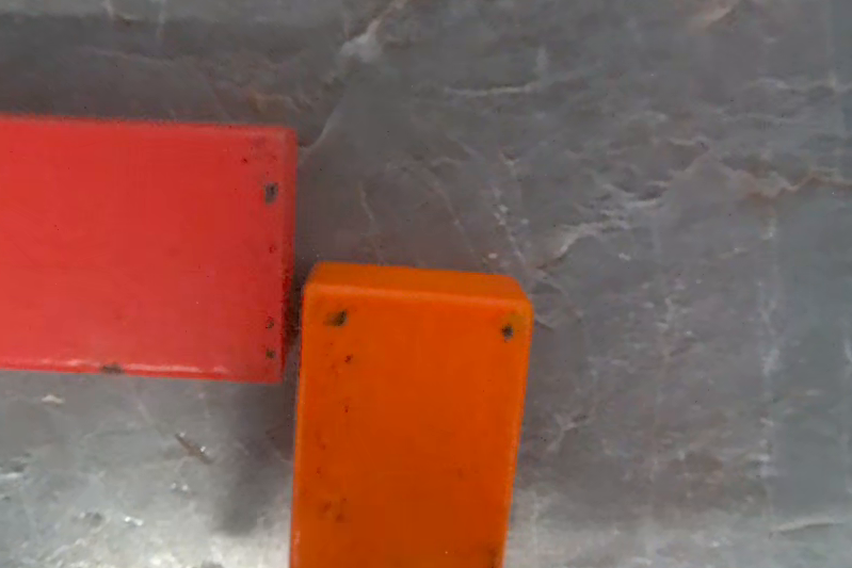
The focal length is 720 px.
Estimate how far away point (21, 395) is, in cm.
10.8
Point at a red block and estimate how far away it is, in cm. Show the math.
Location: (36, 245)
Opposite edges: (29, 370), (41, 117)
Apparent size = √((41 - 29)² + (370 - 117)²) = 253 px
True size ≈ 2.9 cm
Depth = focal length × true size / apparent size = 720 × 2.9 / 253 = 8.3 cm
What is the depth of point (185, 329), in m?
0.090
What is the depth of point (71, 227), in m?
0.089
